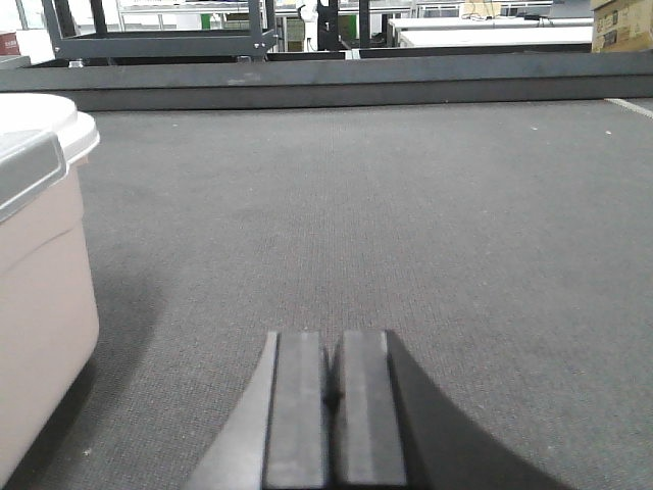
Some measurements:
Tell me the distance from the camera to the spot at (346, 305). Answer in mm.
360 millimetres.
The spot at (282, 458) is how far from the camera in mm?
76 millimetres.
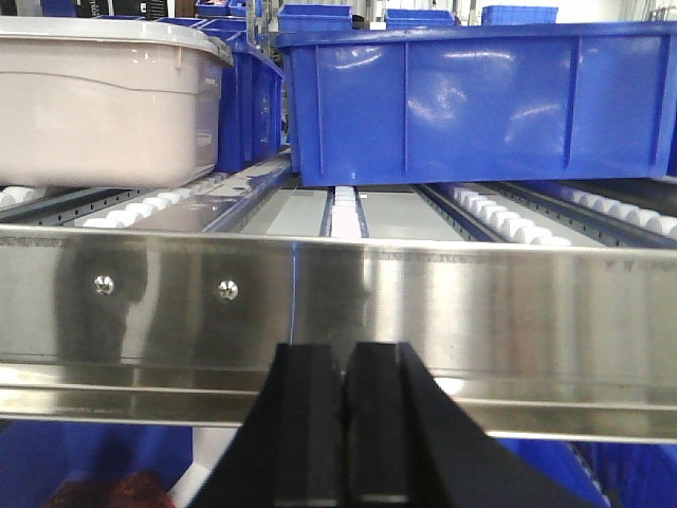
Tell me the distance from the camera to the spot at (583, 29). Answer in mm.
558 millimetres.
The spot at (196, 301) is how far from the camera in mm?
236 millimetres.
